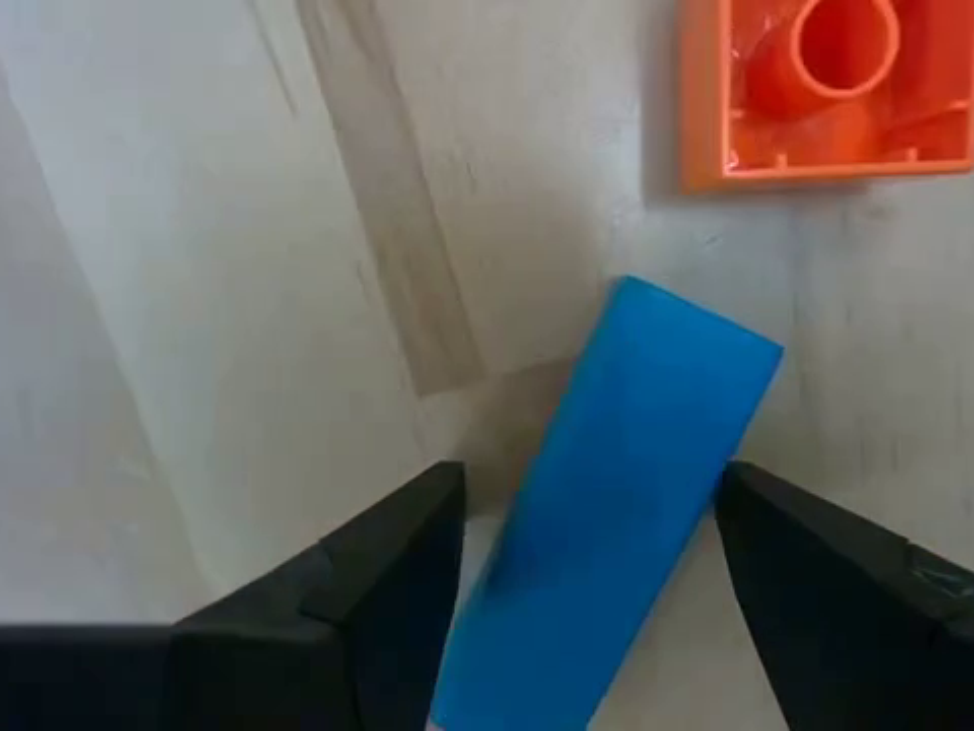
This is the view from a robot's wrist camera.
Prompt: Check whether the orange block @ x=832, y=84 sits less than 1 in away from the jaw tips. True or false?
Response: false

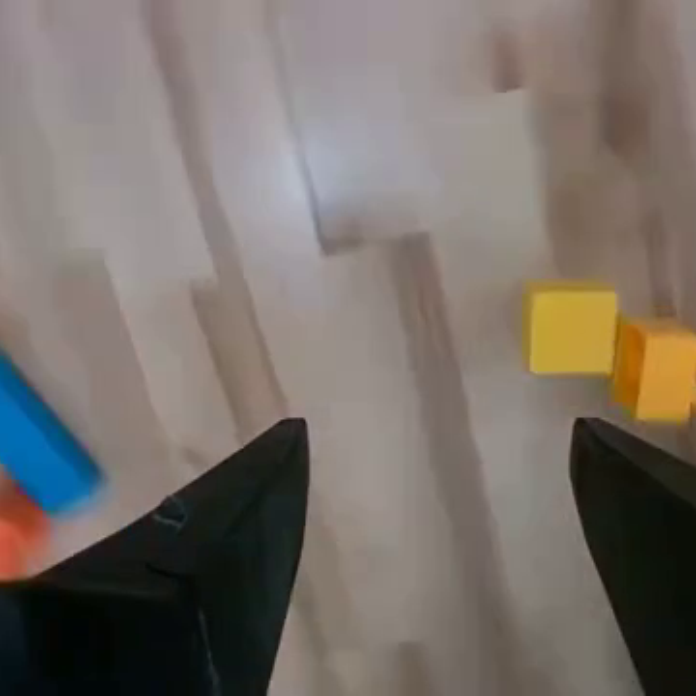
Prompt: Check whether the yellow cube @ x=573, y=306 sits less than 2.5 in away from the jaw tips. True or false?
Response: false

